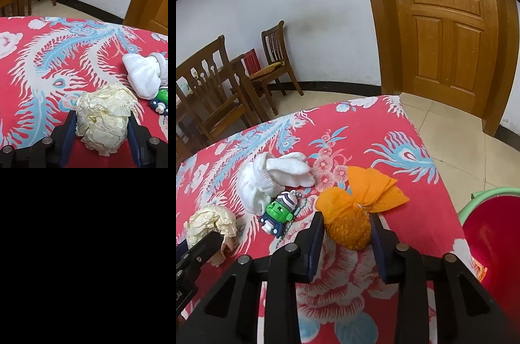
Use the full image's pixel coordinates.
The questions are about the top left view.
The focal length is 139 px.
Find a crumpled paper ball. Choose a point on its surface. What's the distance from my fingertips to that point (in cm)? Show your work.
Where the fingertips would meet: at (102, 114), depth: about 13.1 cm
Crumpled paper ball: at (105, 117), depth: about 9.4 cm
Forward = object depth - fingertip depth = 9.4 - 13.1 = -3.7 cm
Right of the fingertips: about 0.3 cm
Down from the fingertips: about -0.7 cm
Total distance = sqrt(forward^2 + right^2 + down^2) = sqrt((-3.7)^2 + 0.3^2 + (-0.7)^2) = 3.8 cm
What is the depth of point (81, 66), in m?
0.185
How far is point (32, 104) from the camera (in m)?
0.134
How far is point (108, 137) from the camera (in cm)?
9.1
